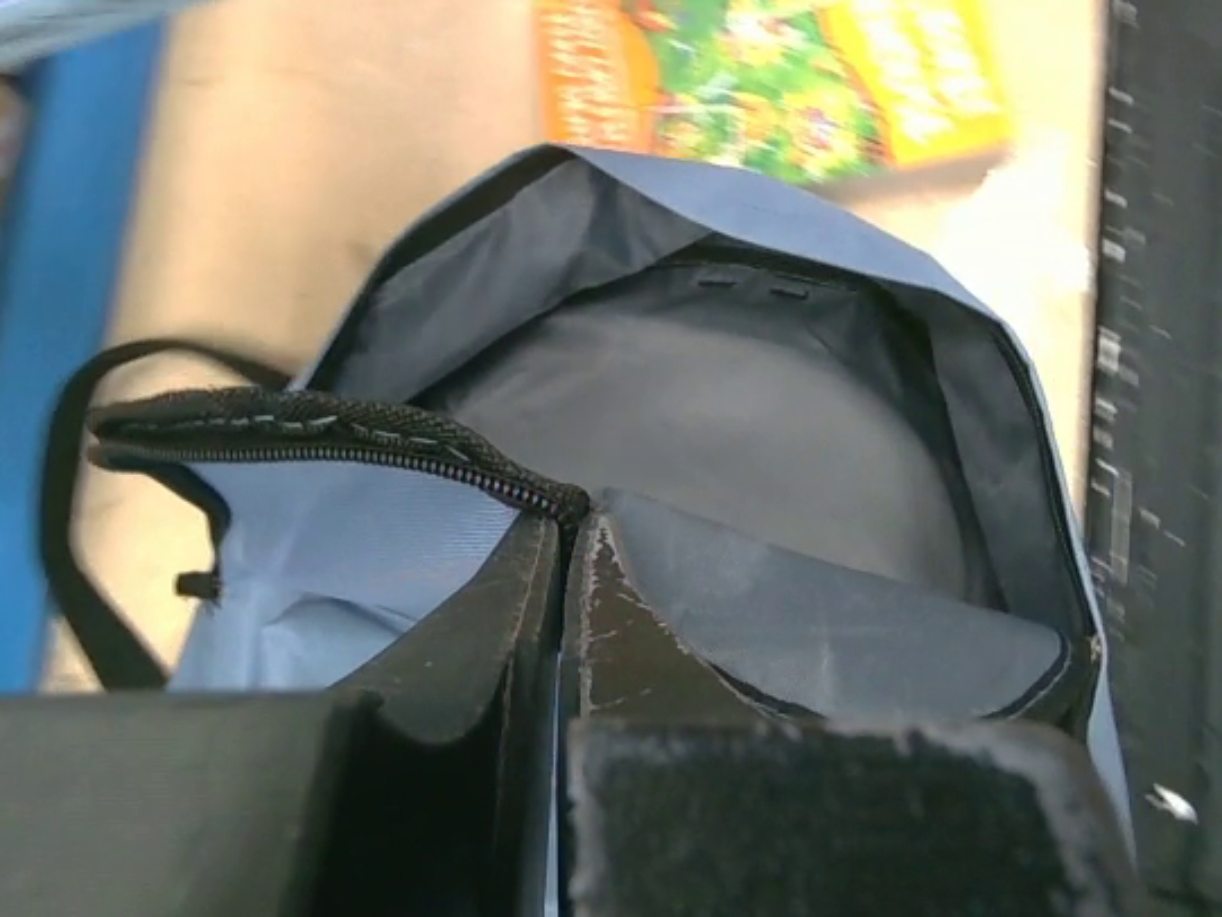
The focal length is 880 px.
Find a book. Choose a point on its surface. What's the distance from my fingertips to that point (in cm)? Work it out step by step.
Where the fingertips would meet: pixel (568, 528), depth ~ 14.8 cm
Book: pixel (816, 48), depth ~ 38.8 cm
Ahead = object depth - fingertip depth = 38.8 - 14.8 = 24.0 cm
Right of the fingertips ~ 9.6 cm
Down from the fingertips ~ -17.2 cm
Distance = sqrt(ahead**2 + right**2 + down**2) = sqrt(24.0**2 + 9.6**2 + (-17.2)**2) = 31.0 cm
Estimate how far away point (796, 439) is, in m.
0.330
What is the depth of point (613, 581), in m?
0.107
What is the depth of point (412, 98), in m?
0.439
